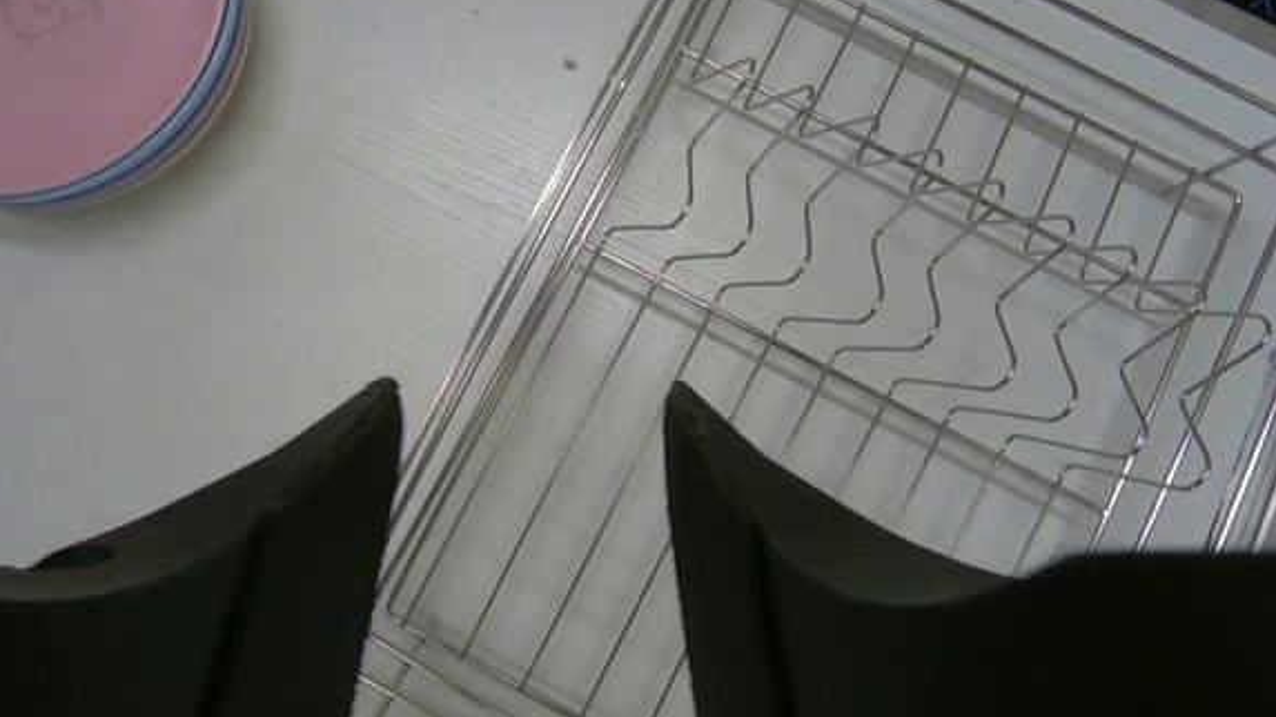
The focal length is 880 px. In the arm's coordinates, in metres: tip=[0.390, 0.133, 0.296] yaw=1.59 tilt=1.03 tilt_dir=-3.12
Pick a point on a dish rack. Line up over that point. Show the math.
Dish rack: pixel (902, 185)
Going straight down, the gripper lands at: (554, 422)
Gap right in the picture ≈ 0.174 m
Gap up in the picture ≈ 0.120 m
Picture right, in the arm's axes = (cos(yaw), sin(yaw)) = (cos(1.59), sin(1.59)) = (-0.019, 1.000)
Picture up, in the arm's axes = (-sin(yaw), cos(yaw)) = (-1.000, -0.019)
Move = gap right · picture right + gap up · picture up = 0.174 · (-0.019, 1.000) + 0.120 · (-1.000, -0.019) = (-0.123, 0.172) m
Target = tip + move = (0.390, 0.133) + (-0.123, 0.172) = (0.267, 0.305) m
Distance to move = √((-0.123)² + 0.172²) = 0.211 m
Lined up before the move (within 0.02 m)? 0.211 ≥ 0.02, so no
